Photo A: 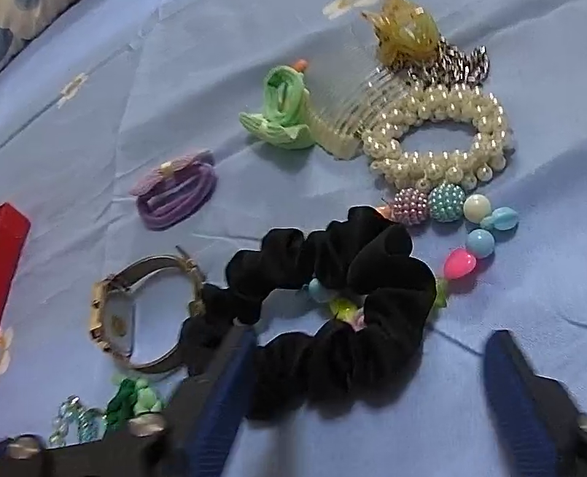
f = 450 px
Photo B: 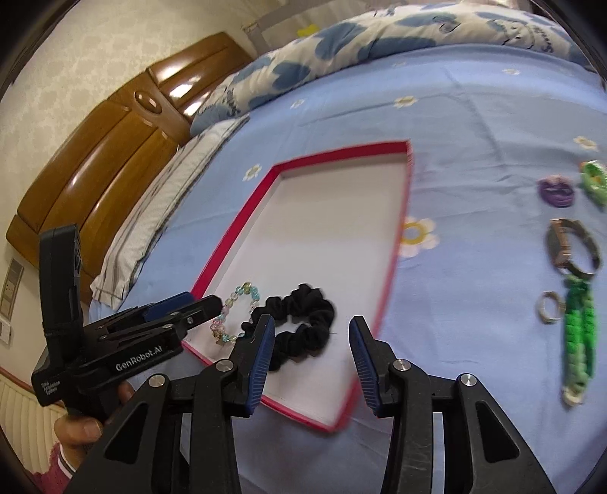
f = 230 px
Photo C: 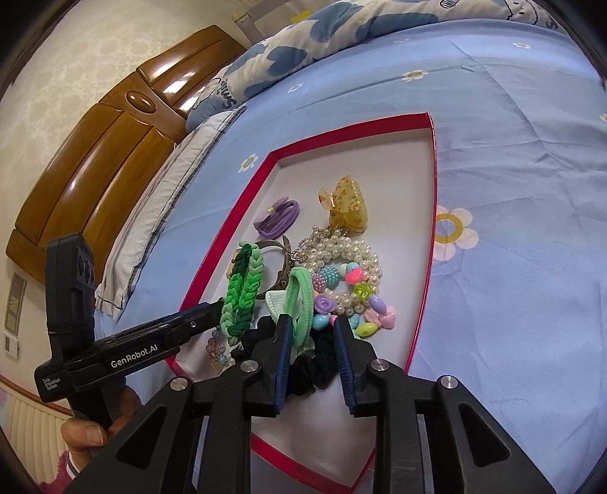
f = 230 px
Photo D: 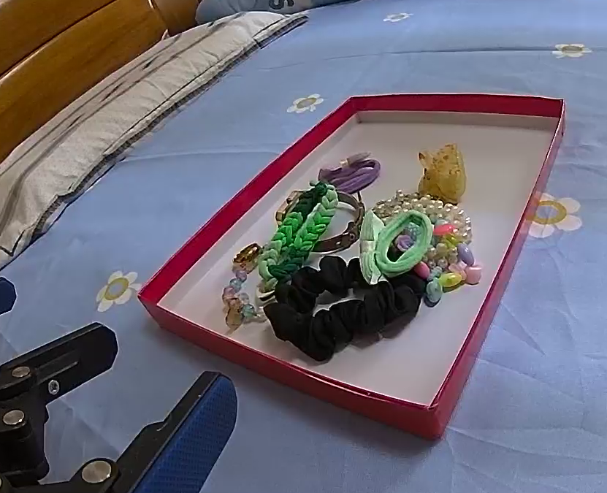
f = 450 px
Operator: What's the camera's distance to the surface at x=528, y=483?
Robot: 14.2 cm
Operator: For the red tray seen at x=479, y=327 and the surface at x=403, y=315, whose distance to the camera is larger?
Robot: The surface at x=403, y=315
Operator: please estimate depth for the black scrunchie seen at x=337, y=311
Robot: 23.1 cm
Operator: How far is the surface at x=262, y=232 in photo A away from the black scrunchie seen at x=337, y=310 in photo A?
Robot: 5.9 cm
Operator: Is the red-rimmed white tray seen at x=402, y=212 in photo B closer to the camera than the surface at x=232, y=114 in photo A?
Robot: Yes
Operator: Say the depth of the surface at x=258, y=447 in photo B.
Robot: 14.2 cm
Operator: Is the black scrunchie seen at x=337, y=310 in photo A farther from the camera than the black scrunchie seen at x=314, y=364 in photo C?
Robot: Yes
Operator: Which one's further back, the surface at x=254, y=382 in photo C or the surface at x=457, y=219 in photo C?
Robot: The surface at x=457, y=219 in photo C
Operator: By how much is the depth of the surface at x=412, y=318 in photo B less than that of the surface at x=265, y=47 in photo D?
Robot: 66.3 cm
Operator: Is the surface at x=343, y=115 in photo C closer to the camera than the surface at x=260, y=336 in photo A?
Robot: No
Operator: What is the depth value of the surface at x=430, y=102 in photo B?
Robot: 28.9 cm
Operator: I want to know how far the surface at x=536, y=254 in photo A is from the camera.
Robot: 12.4 cm
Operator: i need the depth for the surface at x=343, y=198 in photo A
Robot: 17.8 cm
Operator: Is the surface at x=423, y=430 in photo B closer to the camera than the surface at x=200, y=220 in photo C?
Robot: Yes
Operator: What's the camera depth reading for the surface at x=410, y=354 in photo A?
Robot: 12.0 cm
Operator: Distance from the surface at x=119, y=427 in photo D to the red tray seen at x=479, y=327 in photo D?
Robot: 21.5 cm
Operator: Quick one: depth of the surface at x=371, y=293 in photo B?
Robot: 17.9 cm
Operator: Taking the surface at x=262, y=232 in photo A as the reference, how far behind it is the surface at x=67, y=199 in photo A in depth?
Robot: 12.1 cm
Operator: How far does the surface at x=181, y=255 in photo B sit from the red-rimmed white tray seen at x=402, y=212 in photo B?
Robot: 37.2 cm
